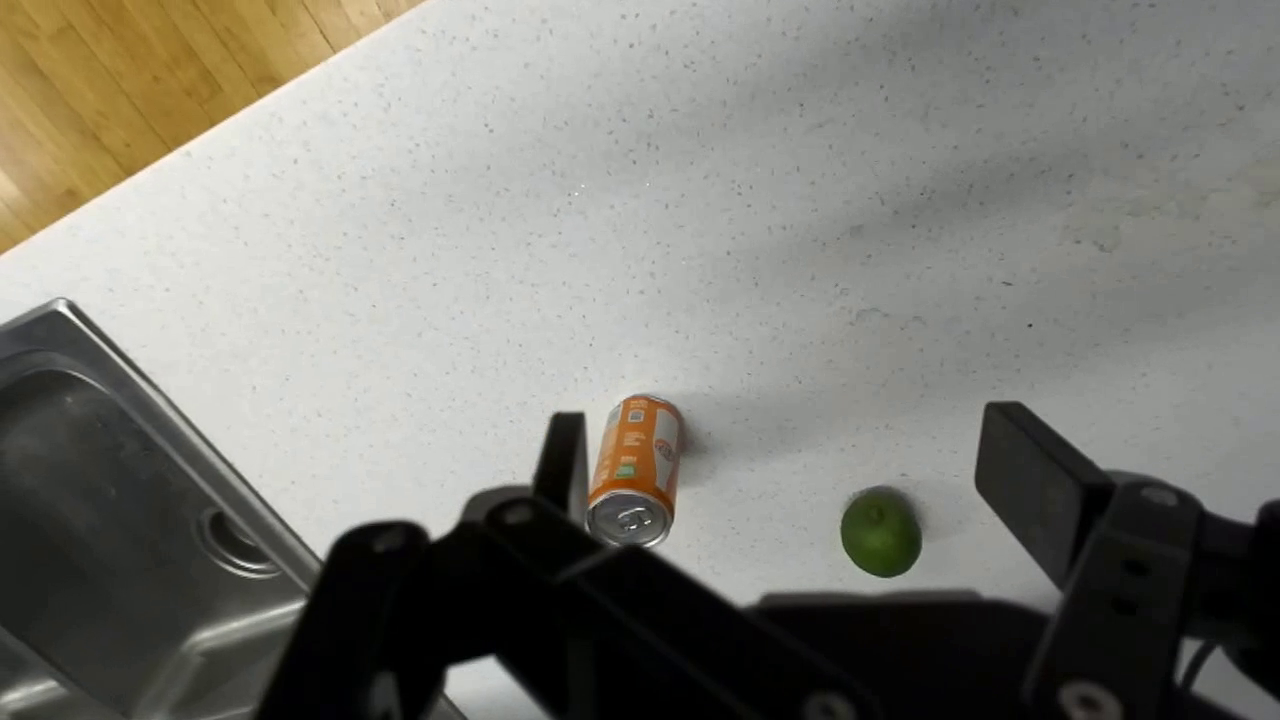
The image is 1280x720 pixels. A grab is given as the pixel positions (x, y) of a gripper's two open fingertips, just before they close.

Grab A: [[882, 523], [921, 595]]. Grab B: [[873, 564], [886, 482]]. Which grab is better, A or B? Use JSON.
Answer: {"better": "B", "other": "finger_hits_object"}

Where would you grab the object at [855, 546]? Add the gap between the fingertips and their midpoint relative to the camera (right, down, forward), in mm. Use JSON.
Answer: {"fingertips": [[827, 534], [931, 515]], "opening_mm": 78, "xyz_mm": [176, 132, 556]}

